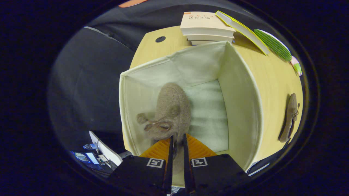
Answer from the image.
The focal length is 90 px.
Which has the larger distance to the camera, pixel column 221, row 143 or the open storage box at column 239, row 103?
pixel column 221, row 143
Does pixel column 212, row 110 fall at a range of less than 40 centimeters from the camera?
yes
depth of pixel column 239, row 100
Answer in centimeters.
13.8 centimeters
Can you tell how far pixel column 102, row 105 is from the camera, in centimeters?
56.0 centimeters
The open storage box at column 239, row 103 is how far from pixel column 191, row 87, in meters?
0.156 meters
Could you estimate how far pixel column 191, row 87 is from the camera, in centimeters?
26.4 centimeters
